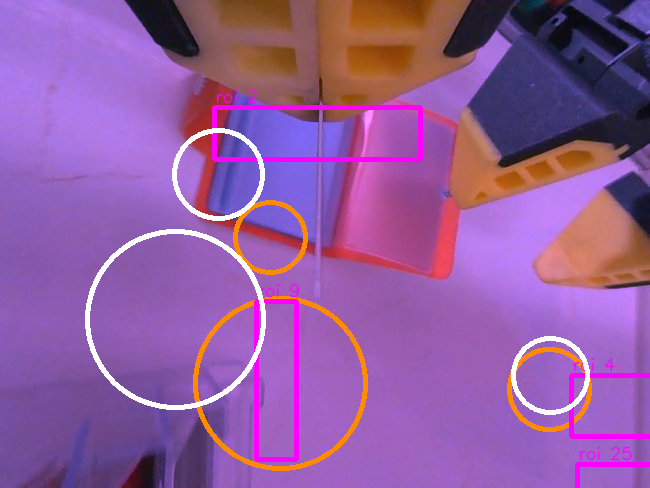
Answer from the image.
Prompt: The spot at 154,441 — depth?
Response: 16.8 cm

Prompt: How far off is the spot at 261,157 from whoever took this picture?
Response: 19.8 cm

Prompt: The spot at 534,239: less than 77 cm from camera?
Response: Yes

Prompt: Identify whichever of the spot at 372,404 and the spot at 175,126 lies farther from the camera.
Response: The spot at 372,404

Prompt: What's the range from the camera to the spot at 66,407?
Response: 15.0 cm

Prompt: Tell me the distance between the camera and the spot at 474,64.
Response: 32.7 cm

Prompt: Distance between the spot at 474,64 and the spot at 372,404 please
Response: 27.6 cm

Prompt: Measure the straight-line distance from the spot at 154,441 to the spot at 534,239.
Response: 34.8 cm

